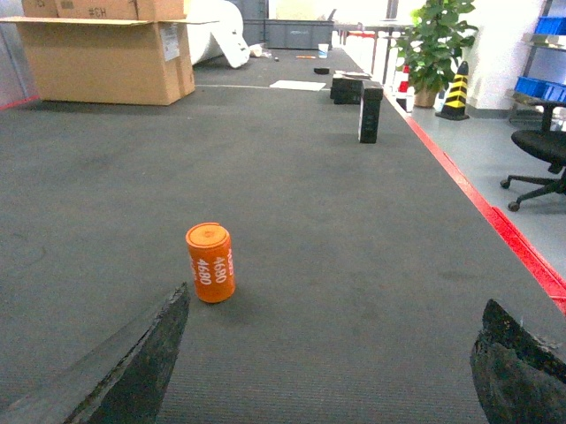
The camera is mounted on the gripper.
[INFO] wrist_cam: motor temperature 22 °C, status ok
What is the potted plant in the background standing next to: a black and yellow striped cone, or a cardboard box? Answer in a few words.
A black and yellow striped cone
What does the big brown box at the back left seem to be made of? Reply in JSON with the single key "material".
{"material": "cardboard"}
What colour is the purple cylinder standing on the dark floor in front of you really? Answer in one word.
Orange
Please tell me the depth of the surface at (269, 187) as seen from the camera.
26.1 inches
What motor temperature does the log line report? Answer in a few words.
22 °C
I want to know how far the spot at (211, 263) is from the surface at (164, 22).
39.8 inches
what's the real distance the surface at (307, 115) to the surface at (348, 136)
9.0 inches
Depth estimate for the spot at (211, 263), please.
14.4 inches
